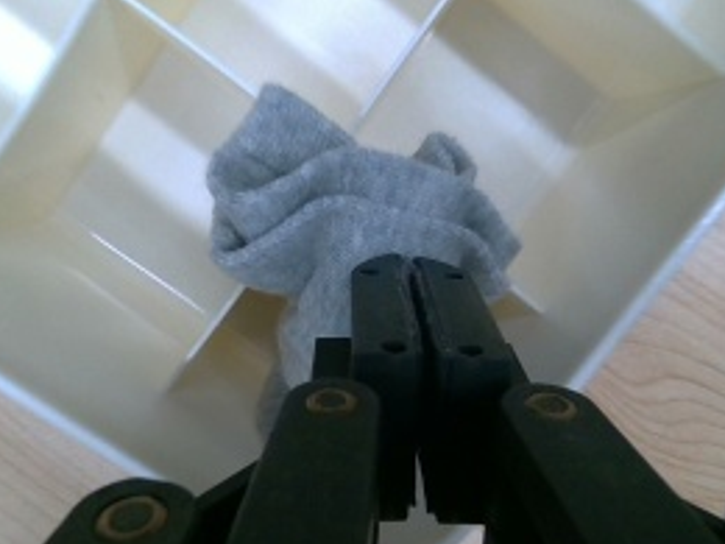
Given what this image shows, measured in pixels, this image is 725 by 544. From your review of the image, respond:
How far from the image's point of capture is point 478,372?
7.7 centimetres

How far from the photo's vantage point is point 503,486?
7.1cm

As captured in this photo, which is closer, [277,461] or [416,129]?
[277,461]

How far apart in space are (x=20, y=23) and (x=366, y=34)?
0.094 meters

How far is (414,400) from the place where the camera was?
0.256 ft

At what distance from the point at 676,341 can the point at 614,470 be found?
0.148m

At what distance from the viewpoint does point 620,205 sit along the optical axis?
13.4 centimetres

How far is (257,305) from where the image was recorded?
0.177 meters

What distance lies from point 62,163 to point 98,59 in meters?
0.032

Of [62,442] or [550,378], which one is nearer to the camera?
[550,378]

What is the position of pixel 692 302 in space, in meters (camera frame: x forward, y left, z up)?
(0.188, -0.103, -0.010)

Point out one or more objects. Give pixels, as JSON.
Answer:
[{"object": "crumpled grey cloth", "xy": [352, 216]}]

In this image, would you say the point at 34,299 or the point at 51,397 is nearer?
the point at 51,397

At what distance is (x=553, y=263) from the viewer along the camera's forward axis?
14.6cm

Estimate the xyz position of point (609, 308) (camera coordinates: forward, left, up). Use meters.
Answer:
(0.111, -0.045, -0.007)

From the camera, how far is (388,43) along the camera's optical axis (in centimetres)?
17.0

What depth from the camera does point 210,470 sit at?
4.57 inches

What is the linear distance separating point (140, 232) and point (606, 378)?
14.8 centimetres
